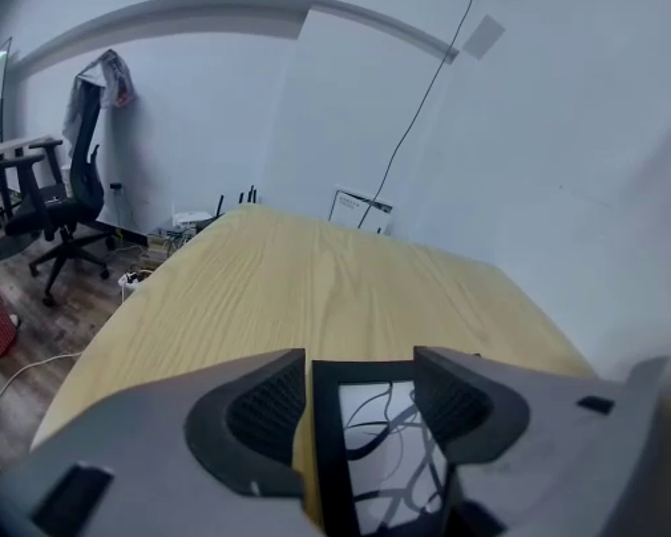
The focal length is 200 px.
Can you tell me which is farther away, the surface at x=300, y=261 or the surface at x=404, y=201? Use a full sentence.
Between the surface at x=300, y=261 and the surface at x=404, y=201, the more distant from the lens is the surface at x=404, y=201.
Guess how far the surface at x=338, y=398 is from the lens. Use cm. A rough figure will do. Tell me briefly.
The surface at x=338, y=398 sits 11 cm from the camera.
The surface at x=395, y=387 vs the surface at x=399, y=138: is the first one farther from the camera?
Nope
